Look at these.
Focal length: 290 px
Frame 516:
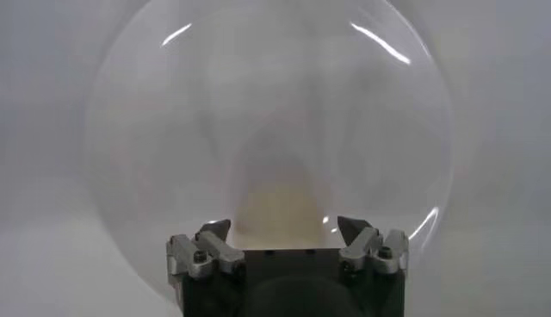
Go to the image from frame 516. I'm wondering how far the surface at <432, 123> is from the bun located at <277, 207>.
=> roughly 16.4 cm
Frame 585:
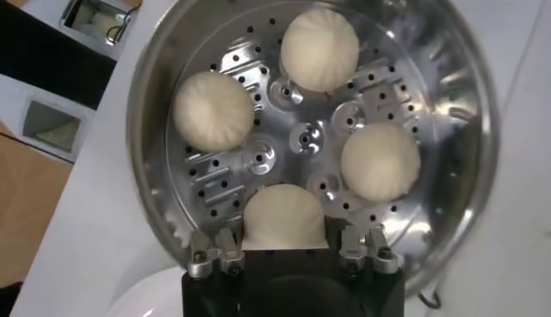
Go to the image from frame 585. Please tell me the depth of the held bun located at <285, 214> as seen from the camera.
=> roughly 22.8 cm
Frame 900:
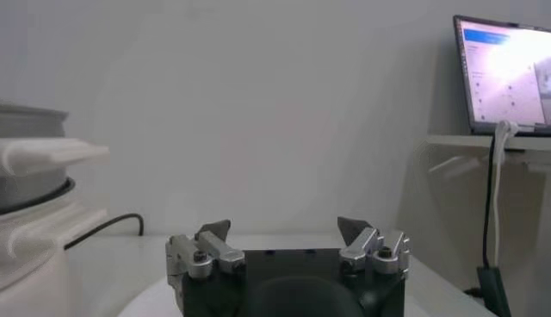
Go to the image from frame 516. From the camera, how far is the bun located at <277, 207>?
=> roughly 26.1 cm
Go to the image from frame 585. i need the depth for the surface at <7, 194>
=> roughly 109.3 cm
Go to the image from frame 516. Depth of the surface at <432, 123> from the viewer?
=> roughly 26.5 cm
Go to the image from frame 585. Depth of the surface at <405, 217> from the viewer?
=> roughly 29.6 cm
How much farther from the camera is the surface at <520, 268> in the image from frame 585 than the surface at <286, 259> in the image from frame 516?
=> 30.6 cm
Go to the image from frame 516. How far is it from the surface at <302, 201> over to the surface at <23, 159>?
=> roughly 25.8 cm
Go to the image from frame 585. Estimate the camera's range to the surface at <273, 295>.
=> roughly 12.6 cm
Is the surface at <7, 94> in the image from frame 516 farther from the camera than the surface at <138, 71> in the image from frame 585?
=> yes
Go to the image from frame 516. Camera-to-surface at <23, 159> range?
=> roughly 25.8 cm
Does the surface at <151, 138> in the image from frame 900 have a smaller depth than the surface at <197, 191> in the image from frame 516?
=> no
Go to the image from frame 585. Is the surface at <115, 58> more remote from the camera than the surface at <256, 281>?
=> yes
